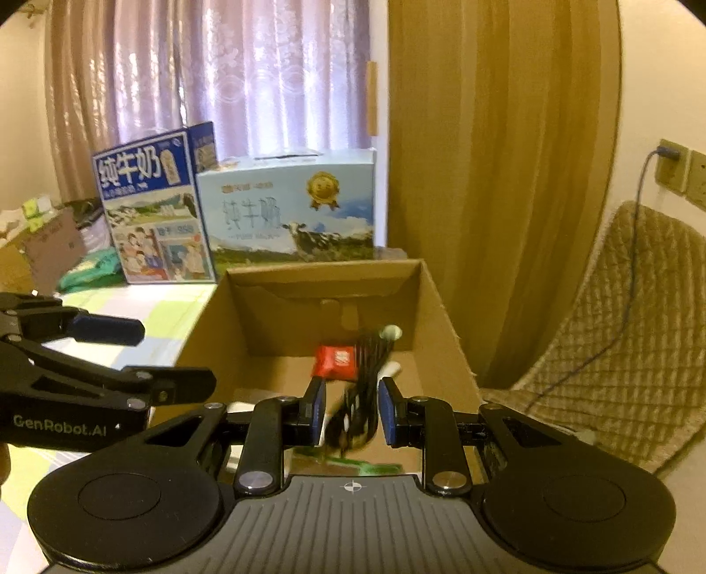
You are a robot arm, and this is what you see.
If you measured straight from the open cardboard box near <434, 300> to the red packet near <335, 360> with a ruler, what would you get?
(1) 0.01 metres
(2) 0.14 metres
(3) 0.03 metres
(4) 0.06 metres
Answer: 2
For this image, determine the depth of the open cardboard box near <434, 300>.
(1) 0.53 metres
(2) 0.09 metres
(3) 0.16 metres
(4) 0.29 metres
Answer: 4
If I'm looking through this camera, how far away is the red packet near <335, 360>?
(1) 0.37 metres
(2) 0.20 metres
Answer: 1
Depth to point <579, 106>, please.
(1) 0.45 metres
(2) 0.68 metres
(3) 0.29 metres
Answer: 1
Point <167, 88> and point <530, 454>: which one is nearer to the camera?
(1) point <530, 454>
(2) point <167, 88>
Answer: 1
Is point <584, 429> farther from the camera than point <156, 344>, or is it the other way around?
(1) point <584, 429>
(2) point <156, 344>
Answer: 1
